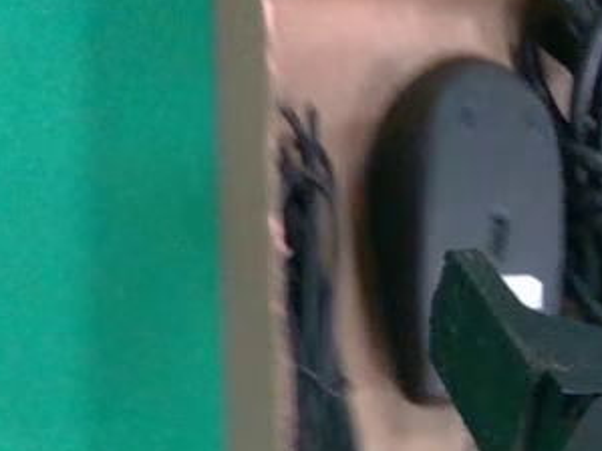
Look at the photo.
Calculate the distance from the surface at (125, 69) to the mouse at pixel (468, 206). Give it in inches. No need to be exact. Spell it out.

four inches

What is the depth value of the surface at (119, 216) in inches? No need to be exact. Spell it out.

ten inches

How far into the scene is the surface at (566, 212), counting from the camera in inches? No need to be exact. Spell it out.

twelve inches

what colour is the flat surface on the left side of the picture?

bright green

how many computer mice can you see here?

just one

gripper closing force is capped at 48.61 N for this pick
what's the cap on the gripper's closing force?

48.61 N

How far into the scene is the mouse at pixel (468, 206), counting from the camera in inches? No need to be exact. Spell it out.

eleven inches

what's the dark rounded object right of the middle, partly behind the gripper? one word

mouse

